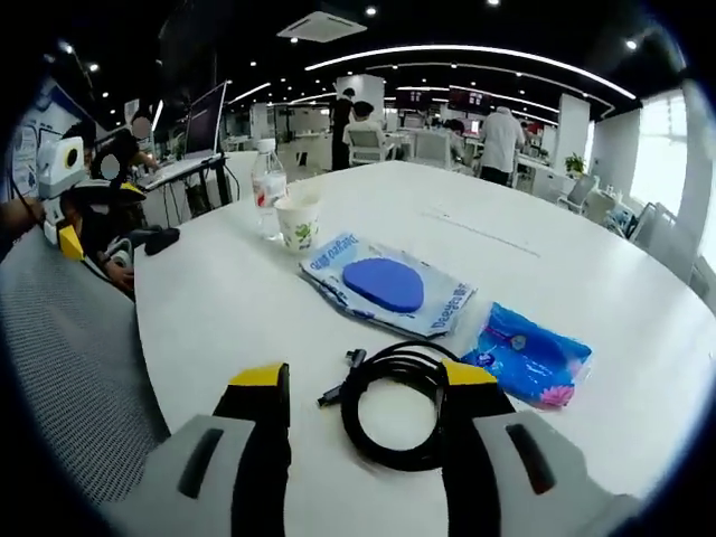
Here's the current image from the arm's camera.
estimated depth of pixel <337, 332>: 24 centimetres
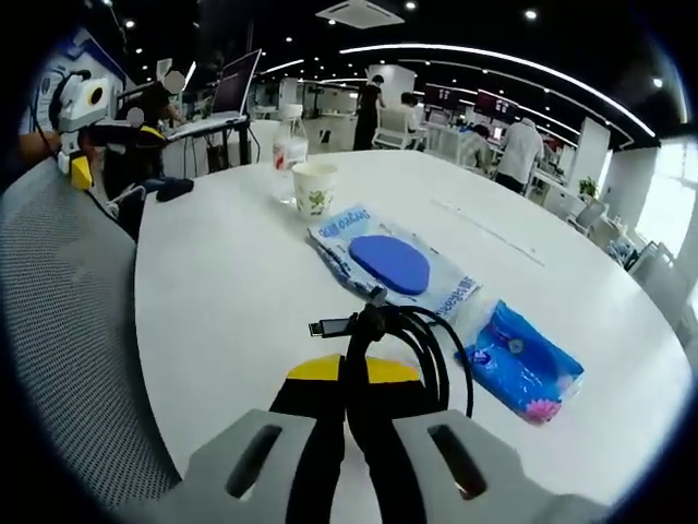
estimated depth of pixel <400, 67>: 450 centimetres
